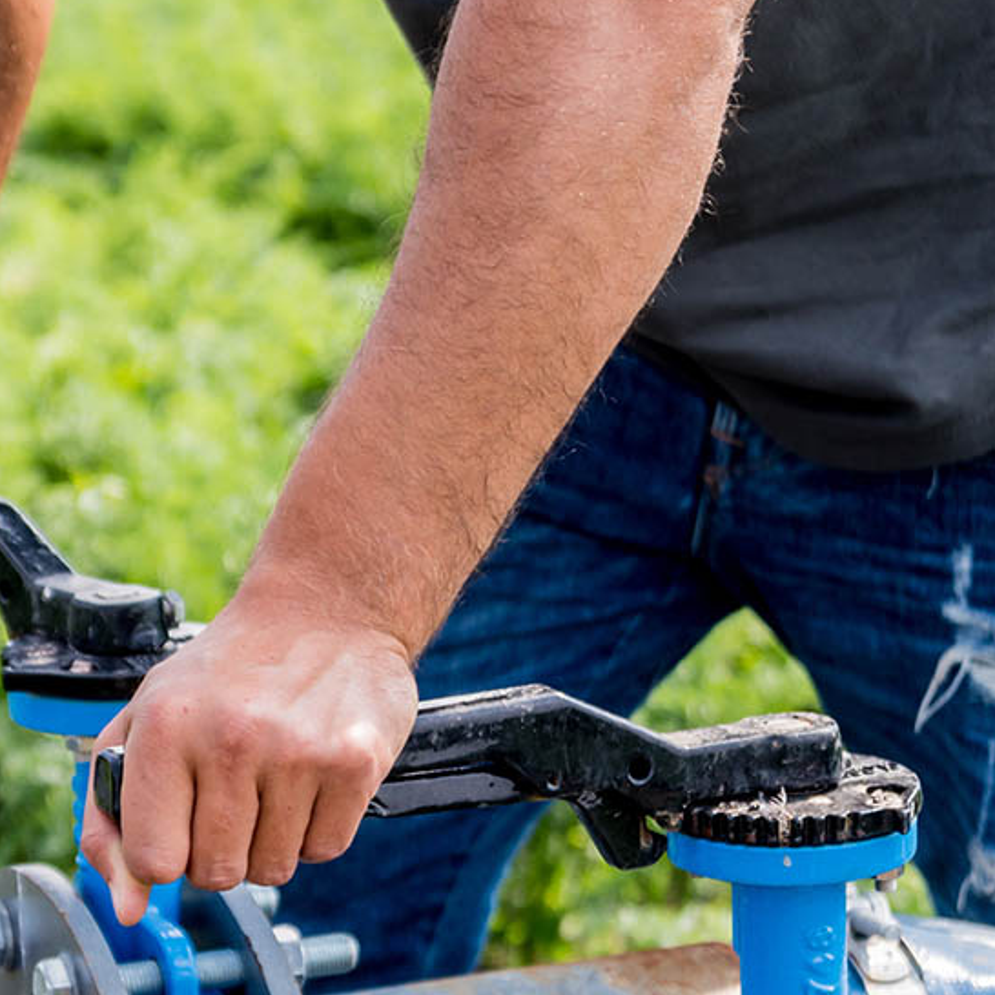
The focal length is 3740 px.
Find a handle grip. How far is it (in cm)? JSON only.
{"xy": [578, 762], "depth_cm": 130.1}
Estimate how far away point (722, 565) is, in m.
1.768
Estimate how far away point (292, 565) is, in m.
1.284
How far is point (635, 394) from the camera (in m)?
1.746
